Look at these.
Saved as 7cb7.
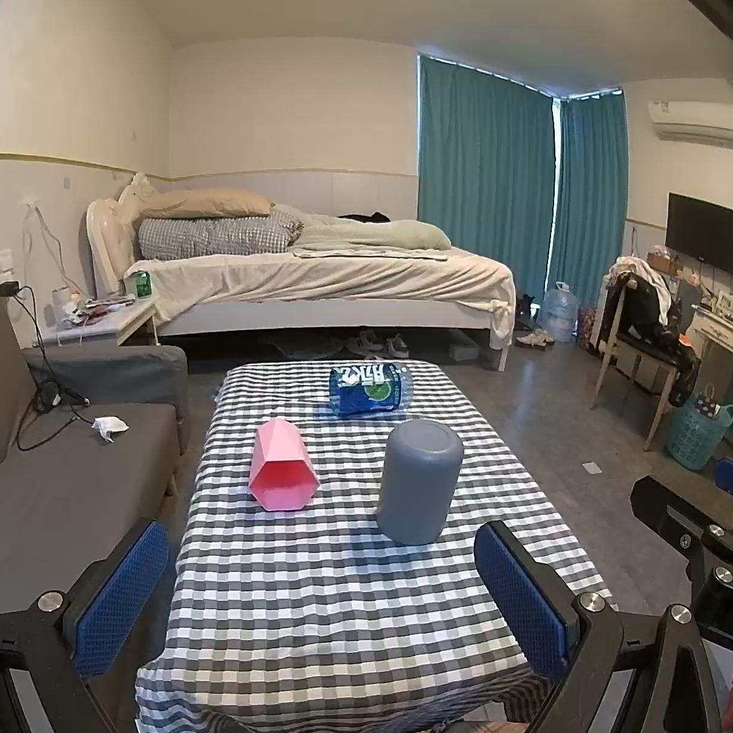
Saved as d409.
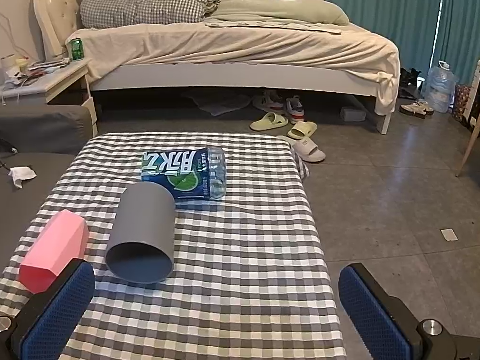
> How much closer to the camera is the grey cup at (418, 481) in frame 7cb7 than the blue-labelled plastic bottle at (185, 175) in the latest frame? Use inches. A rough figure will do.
3 inches
